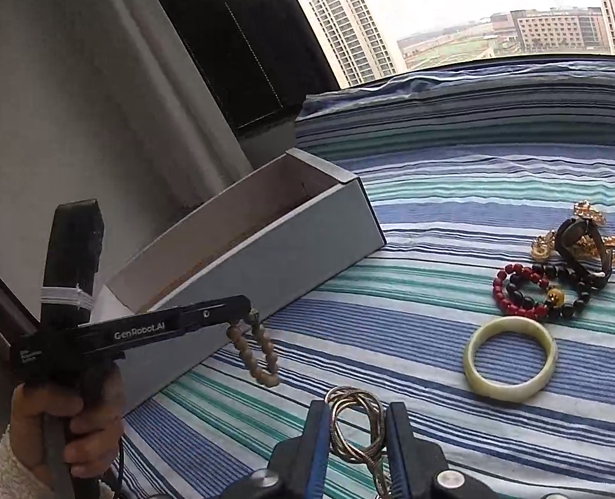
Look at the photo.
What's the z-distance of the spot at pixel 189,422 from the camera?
35.0 cm
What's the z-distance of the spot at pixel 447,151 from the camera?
59.5 cm
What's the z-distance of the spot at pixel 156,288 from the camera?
68.6 cm
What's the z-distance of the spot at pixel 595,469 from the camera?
13.2 cm
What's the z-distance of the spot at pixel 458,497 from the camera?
5.6 cm
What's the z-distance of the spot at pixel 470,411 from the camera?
21.8 cm
